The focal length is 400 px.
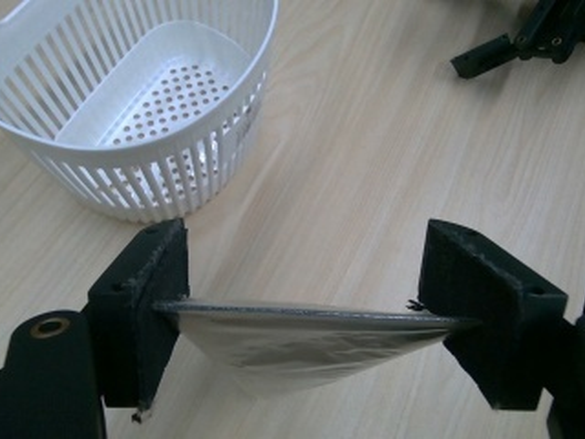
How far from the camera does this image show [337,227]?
268 mm

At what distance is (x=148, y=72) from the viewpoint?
0.285 metres

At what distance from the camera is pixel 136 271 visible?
0.073 meters

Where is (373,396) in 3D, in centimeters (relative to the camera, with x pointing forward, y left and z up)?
(23.1, -4.7, -10.2)

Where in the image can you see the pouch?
[298, 341]

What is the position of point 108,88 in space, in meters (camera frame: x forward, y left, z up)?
(0.258, 0.123, 0.088)

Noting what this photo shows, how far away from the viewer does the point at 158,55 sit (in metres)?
0.286

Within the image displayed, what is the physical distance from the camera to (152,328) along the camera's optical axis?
7.5cm

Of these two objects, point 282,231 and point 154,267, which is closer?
point 154,267

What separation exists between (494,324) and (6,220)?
10.93 inches

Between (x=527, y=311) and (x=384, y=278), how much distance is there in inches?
7.60

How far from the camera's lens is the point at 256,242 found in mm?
257

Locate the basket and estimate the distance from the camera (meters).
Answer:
(148, 101), 0.284 meters

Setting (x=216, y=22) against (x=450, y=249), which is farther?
(x=216, y=22)

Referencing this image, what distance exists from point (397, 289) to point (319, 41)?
210 mm

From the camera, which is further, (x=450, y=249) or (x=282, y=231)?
(x=282, y=231)

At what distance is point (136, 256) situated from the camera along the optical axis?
3.11 inches

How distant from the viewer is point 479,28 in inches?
13.93

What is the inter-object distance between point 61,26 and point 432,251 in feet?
0.722
